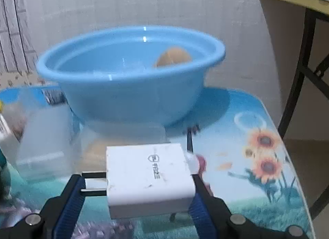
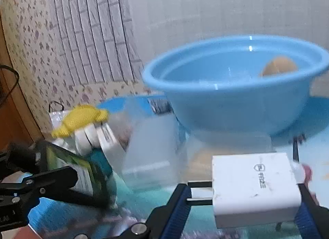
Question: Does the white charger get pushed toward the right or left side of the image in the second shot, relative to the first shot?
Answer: right

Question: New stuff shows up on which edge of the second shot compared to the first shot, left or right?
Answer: left

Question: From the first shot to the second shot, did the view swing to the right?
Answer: no

